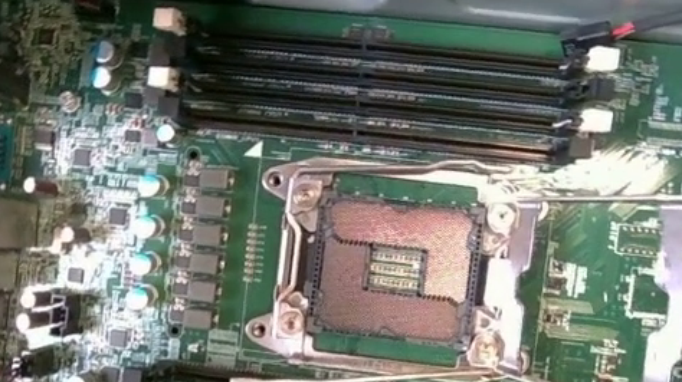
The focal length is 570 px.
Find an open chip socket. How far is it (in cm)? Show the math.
Position in the image: (394, 262)
Edges: (314, 260), (475, 279)
Apparent size = √((475 − 314)² + (279 − 260)²) = 162 px
Physical size ≈ 5.8 cm
Depth = focal length × physical size ÷ apparent size = 570 × 5.8 ÷ 162 = 20.4 cm
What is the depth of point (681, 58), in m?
0.197
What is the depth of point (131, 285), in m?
0.213
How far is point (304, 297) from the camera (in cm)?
20.7
